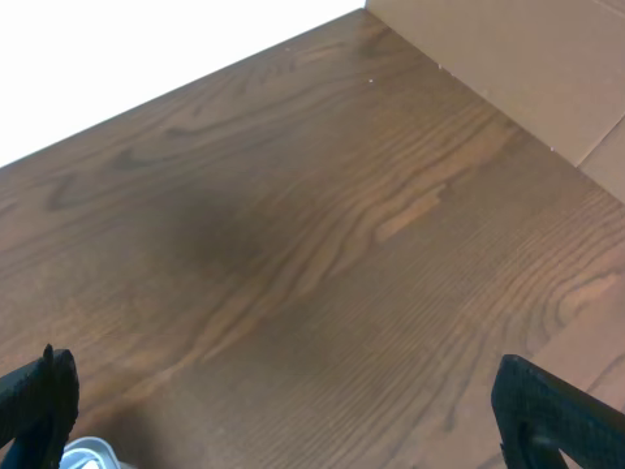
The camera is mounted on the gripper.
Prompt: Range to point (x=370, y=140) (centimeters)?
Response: approx. 56 cm

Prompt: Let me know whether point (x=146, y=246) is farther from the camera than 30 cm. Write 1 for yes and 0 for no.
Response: 1

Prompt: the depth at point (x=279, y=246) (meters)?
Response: approx. 0.47 m

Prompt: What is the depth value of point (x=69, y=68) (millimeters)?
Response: approx. 460 mm

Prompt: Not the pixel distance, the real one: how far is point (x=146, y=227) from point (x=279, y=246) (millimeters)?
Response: approx. 153 mm

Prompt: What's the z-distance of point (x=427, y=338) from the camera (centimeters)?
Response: approx. 43 cm

